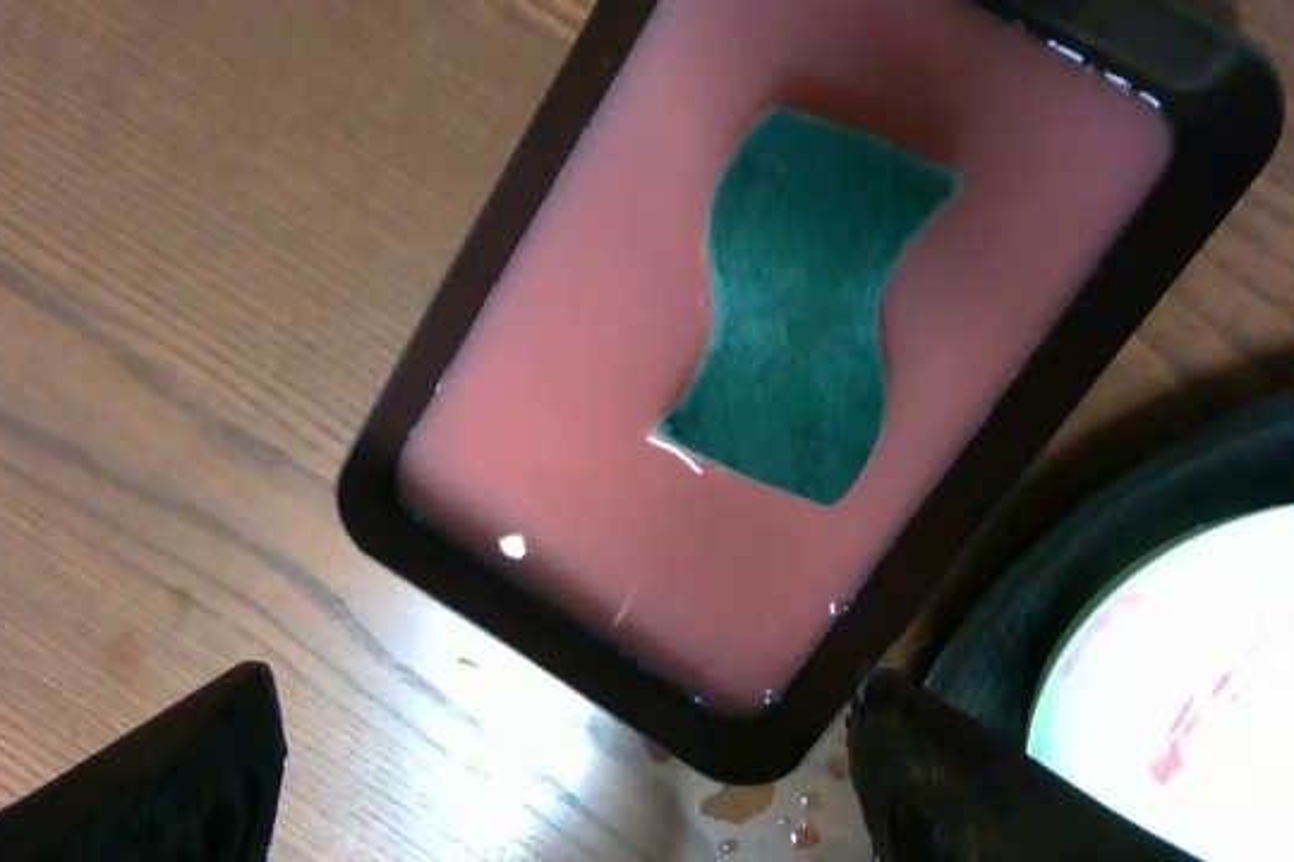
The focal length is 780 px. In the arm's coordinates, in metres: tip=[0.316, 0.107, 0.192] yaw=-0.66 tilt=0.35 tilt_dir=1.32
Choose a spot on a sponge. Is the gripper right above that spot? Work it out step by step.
Sponge: at (830, 199)
Where the gripper would land: (643, 454)
Error right in the picture ≈ 0.057 m
Error up in the picture ≈ 0.088 m
Picture right, in the arm's axes = (cos(yaw), sin(yaw)) = (cos(-0.66), sin(-0.66)) = (0.790, -0.613)
Picture up, in the arm's axes = (-sin(yaw), cos(yaw)) = (0.613, 0.790)
Move = error right × picture right + error up × picture up = 0.057 × (0.790, -0.613) + 0.088 × (0.613, 0.790) = (0.099, 0.035) m
Target = tip + move = (0.316, 0.107) + (0.099, 0.035) = (0.415, 0.142) m
Length of the move = √(0.099² + 0.035²) = 0.105 m
Lined up (within 0.02 m)? 0.105 ≥ 0.02, so no
